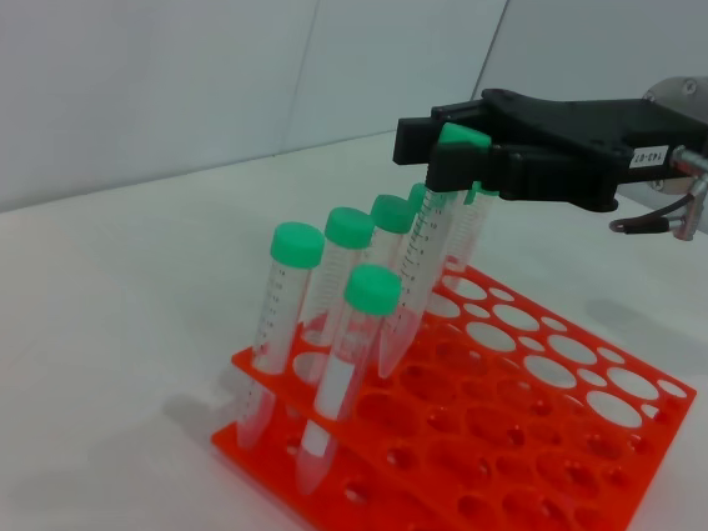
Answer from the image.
How far away from the viewer does the point at (568, 332) sit? Close to 45.8 cm.
Please tell me the depth of the point at (483, 254) as seen from the camera. Its depth is about 64.9 cm.
How far is the point at (677, 471) from me, looking through this camera? 45.1 cm.
The point at (431, 71) is how far from the camera? It's about 87.9 cm away.
Which is farther away in this picture, the point at (74, 457) or the point at (78, 240)? The point at (78, 240) sits farther back.
need distance the point at (427, 375) to the point at (568, 332) Best guess: 13.1 cm.
